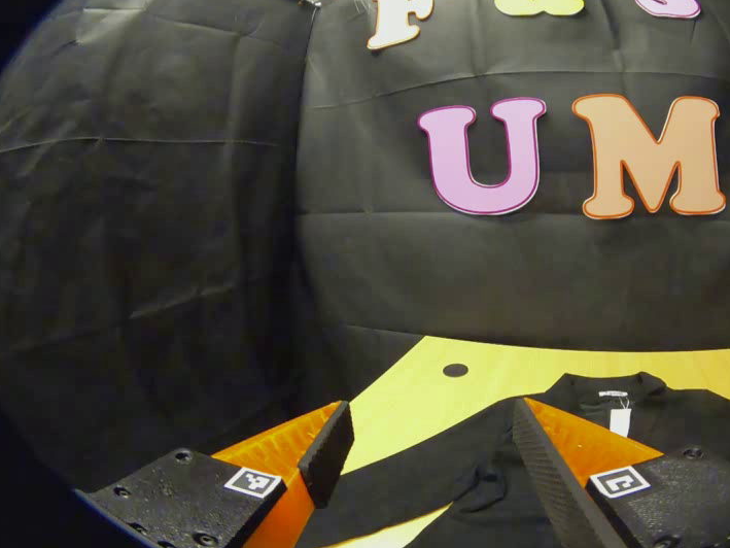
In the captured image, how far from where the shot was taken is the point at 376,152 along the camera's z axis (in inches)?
31.68

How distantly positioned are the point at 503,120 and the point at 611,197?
30.3 cm

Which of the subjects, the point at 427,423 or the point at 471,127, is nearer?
the point at 427,423

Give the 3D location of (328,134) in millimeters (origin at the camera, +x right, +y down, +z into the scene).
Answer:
(-124, -458, 879)

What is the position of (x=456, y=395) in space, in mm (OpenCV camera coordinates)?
(147, 241, 512)

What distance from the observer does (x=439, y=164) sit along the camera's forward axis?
71.0 centimetres

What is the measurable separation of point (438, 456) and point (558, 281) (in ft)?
1.56

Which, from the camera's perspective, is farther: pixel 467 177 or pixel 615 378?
pixel 467 177

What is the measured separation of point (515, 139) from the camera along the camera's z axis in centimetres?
58.5

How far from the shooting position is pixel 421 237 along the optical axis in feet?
2.52

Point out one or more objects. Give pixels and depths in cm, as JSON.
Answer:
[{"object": "black long-sleeved garment", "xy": [499, 492], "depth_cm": 27.6}, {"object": "yellow wooden table", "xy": [417, 389], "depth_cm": 54.7}]

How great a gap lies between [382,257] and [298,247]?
0.29 meters

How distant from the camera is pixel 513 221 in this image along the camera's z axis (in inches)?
25.03

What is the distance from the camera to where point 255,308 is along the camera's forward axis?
0.82 m

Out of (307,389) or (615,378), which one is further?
(307,389)

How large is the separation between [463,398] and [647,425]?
1.001ft

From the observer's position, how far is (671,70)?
312 millimetres

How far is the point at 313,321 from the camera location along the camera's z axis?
1.02m
